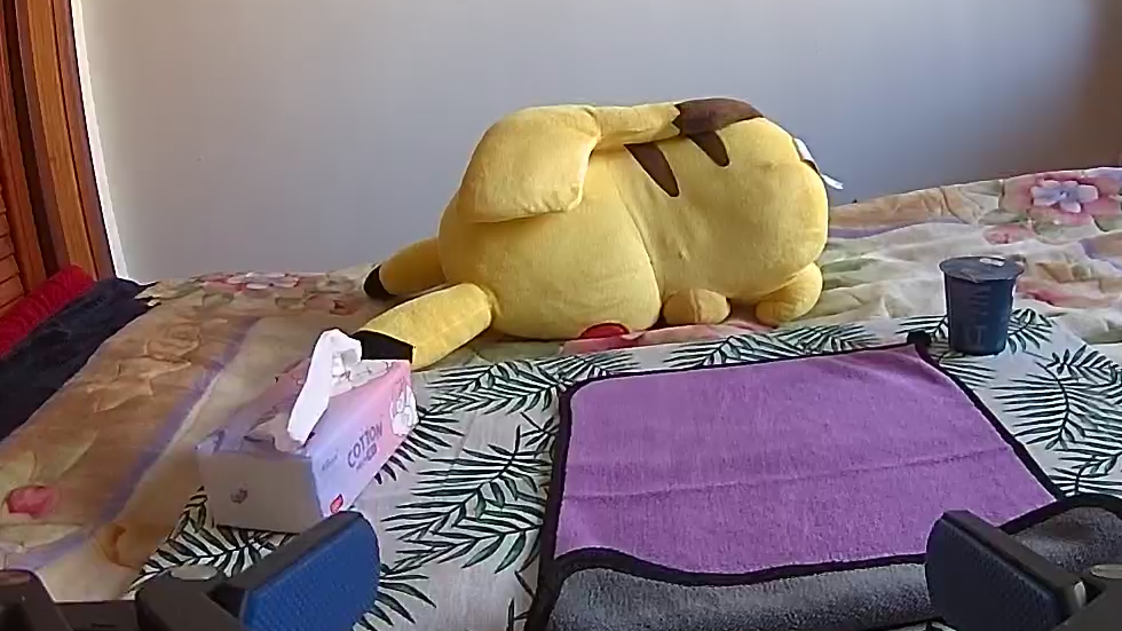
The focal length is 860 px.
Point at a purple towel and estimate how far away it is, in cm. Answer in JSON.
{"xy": [767, 502], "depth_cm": 45.4}
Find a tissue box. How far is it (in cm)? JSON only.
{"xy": [259, 487], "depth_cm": 44.6}
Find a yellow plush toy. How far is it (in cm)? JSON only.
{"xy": [583, 218], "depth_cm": 76.1}
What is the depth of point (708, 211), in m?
0.788
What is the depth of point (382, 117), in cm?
168.7
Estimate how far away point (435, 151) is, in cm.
172.0
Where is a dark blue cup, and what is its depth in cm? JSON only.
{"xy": [978, 285], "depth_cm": 61.4}
